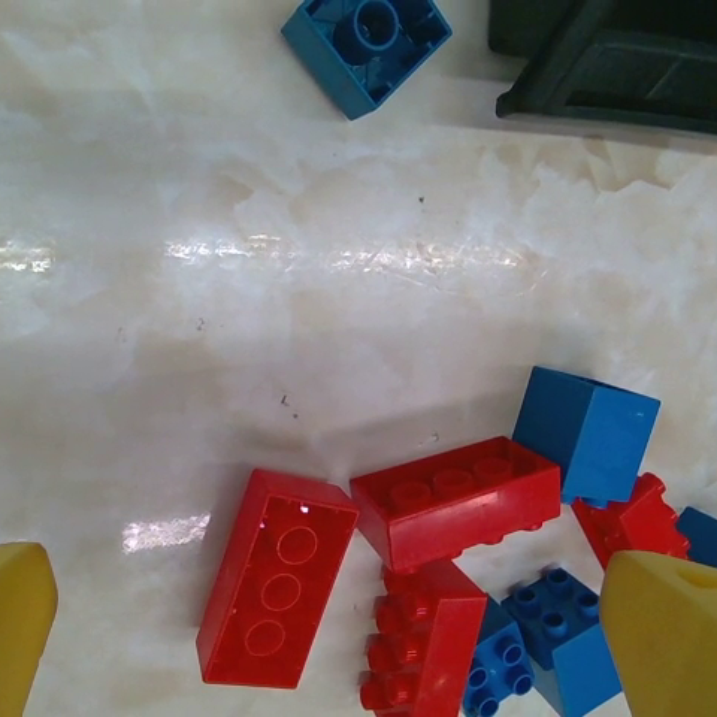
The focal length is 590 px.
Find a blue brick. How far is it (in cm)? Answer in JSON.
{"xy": [587, 424], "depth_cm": 19.4}
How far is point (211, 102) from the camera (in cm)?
16.6
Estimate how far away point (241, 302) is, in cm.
18.0
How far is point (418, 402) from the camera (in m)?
0.21
